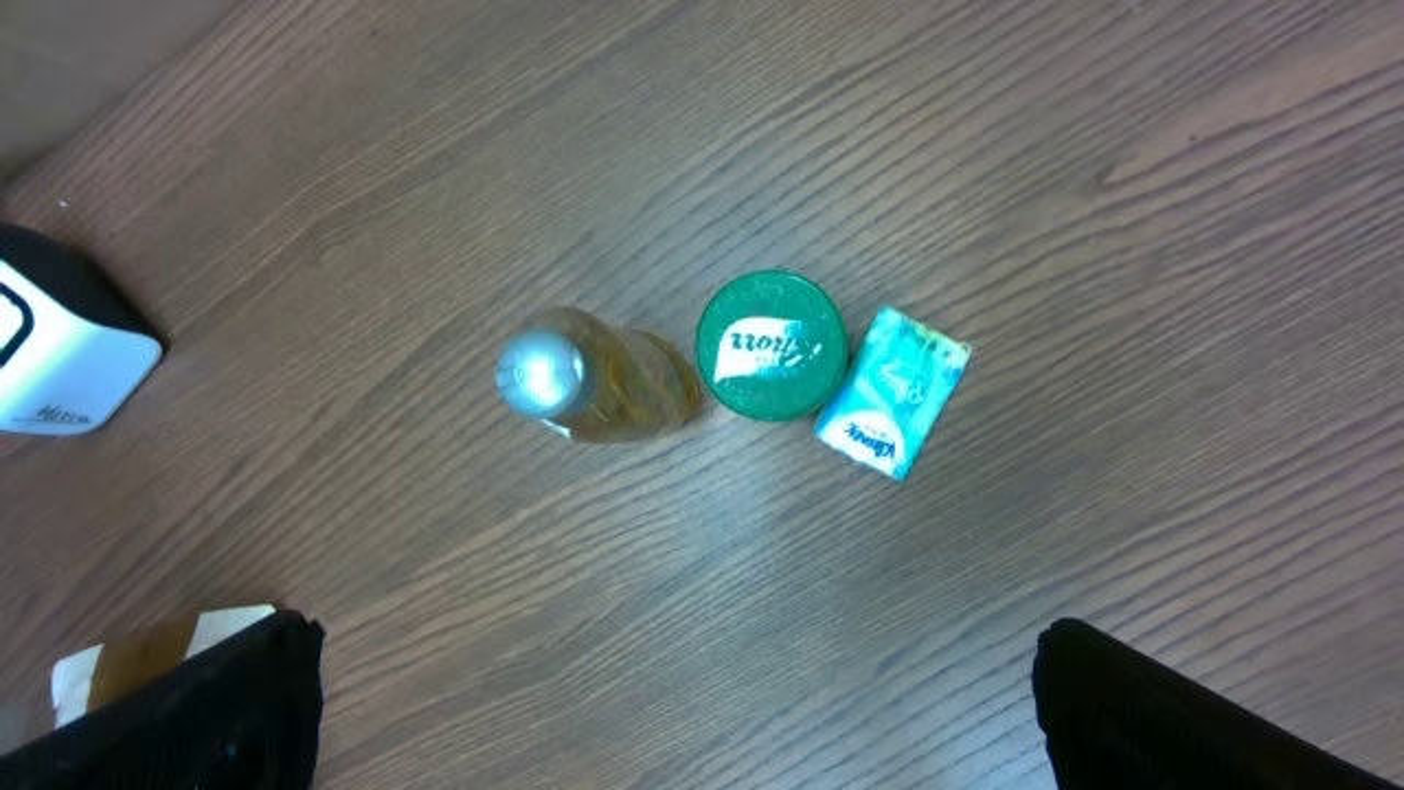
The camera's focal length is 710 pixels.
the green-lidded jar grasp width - 6 centimeters
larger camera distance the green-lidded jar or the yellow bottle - the green-lidded jar
